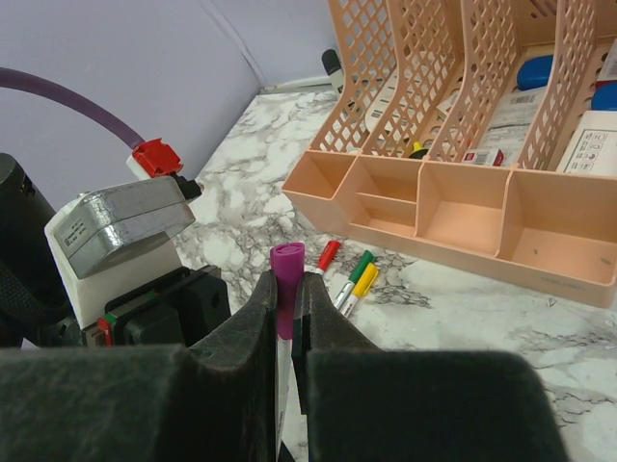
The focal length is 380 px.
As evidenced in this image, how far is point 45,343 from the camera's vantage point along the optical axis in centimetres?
21.3

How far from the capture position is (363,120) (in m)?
0.540

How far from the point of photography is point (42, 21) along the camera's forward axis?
0.565 m

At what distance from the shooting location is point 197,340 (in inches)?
8.02

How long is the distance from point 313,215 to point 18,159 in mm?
476

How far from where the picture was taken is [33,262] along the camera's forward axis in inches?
7.71

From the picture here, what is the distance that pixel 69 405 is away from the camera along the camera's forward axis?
3.1cm

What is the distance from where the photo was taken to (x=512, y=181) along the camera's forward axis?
311mm

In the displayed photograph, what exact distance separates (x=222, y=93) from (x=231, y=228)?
35.2 cm

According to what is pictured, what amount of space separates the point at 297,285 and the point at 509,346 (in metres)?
0.270

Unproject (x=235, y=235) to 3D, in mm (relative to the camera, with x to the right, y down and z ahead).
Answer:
(-117, 4, 596)

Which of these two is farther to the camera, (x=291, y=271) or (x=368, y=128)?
(x=368, y=128)

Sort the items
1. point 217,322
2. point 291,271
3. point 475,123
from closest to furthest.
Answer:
point 291,271
point 217,322
point 475,123

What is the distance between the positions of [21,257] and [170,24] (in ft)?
2.140

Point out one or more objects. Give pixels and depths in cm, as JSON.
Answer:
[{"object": "purple cap", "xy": [286, 262], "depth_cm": 13.6}, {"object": "peach organizer", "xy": [453, 217], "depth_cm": 38.6}]

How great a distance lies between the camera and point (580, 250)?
0.331m

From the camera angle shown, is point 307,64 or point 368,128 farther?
point 307,64

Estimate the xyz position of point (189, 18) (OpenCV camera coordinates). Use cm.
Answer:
(-23.1, -41.0, 71.8)
